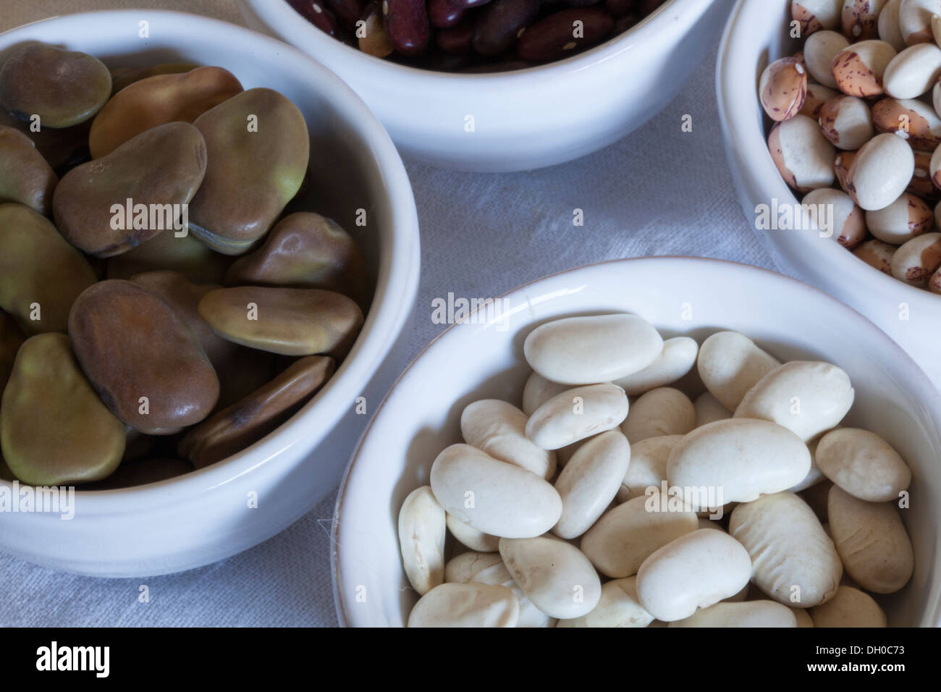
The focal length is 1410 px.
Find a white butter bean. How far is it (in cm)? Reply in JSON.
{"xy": [736, 461], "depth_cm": 18.1}
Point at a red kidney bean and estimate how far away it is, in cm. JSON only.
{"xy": [564, 34], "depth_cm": 21.5}
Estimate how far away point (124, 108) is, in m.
0.202
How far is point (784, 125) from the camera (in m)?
0.208
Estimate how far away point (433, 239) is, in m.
0.234
